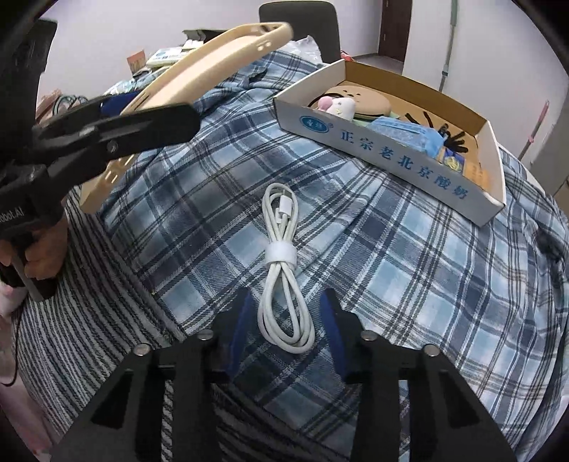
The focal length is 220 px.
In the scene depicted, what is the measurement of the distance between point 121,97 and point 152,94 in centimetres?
2.6

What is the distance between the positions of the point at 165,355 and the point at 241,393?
6.0cm

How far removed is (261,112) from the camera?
231mm

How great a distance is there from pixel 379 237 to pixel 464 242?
87 millimetres

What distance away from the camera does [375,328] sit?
0.393 ft

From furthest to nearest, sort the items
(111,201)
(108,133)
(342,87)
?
(342,87)
(111,201)
(108,133)

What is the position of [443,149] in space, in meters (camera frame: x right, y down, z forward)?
(0.166, -0.092, 0.168)

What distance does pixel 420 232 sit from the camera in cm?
15.1

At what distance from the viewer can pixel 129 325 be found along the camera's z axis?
10.3 cm

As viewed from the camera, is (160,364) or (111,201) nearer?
(160,364)

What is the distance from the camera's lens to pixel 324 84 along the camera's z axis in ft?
0.793

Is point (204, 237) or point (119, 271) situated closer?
point (119, 271)

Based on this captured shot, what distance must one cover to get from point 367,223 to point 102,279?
203mm

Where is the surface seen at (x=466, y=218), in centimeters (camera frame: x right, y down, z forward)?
(17.3, -1.8, 15.3)

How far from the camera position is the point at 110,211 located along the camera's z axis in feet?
0.603

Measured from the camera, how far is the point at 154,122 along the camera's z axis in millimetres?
68

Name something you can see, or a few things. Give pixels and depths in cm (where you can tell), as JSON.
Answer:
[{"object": "blue plaid shirt", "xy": [408, 256], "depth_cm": 14.2}, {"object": "coiled white cable", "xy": [283, 262]}, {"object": "cardboard box", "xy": [398, 167], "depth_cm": 16.7}]

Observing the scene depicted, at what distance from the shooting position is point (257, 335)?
0.123 meters
